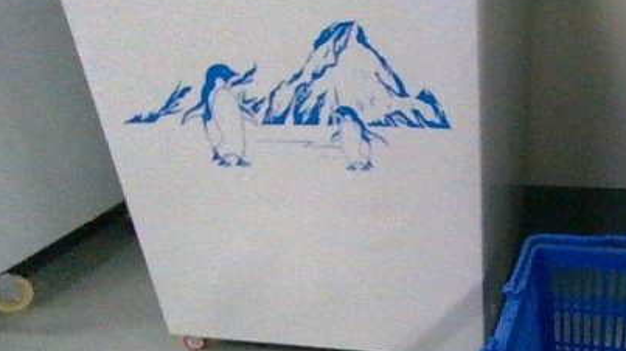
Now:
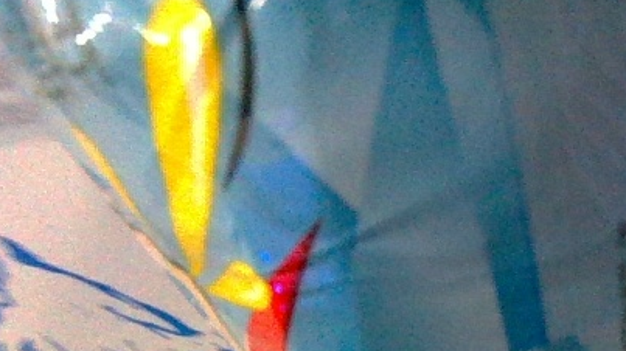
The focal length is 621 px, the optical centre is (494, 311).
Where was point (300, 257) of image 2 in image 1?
out of view
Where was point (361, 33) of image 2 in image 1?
out of view
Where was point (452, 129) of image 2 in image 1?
out of view
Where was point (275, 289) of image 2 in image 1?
out of view
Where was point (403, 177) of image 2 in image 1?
out of view
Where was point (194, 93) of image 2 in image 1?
out of view
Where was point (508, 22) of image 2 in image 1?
out of view
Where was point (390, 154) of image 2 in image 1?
out of view
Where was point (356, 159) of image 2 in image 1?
out of view
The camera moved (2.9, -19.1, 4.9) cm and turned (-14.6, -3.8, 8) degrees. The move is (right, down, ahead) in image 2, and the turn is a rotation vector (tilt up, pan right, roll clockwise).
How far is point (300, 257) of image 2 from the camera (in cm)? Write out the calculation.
In image 1: out of view, so can't triangulate
Depth ≈ 5.5 cm
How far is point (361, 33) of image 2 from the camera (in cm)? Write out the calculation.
In image 1: out of view, so can't triangulate
Depth ≈ 4.8 cm
